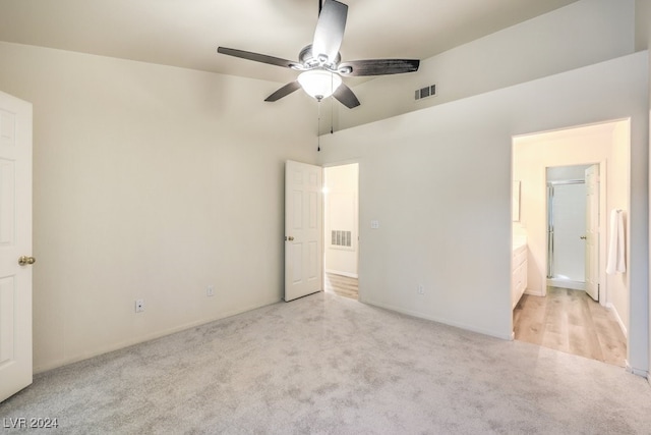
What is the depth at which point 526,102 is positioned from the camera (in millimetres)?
2742

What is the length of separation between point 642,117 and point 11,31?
4998 millimetres

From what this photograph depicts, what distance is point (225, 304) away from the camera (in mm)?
3510

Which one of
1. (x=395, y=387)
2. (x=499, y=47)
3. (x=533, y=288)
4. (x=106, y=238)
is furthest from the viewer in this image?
(x=533, y=288)

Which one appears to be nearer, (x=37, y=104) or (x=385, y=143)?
(x=37, y=104)

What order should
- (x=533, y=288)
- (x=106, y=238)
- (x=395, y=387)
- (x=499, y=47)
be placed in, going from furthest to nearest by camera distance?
(x=533, y=288), (x=499, y=47), (x=106, y=238), (x=395, y=387)

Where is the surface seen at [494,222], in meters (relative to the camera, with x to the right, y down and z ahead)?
(1.82, 0.05, 2.96)

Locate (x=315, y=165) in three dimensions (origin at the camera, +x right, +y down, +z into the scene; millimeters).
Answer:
(-160, -860, 4559)

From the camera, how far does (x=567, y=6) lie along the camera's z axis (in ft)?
9.23

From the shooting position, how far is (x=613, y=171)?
366 cm

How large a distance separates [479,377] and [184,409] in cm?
222

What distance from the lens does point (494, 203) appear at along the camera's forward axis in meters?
2.96

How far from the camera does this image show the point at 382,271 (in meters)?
3.86

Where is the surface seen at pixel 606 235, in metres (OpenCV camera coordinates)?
(3.83, 0.25, 3.74)

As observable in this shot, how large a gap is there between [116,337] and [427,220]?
11.8 ft

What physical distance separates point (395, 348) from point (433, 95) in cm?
321

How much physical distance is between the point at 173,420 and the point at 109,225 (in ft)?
6.08

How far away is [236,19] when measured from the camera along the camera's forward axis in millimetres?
2389

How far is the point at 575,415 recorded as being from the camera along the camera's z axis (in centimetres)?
180

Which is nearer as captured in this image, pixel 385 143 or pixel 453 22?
pixel 453 22

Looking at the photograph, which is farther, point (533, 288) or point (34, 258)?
point (533, 288)

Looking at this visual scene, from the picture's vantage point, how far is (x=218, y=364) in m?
2.42

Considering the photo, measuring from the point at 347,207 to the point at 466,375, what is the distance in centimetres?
398
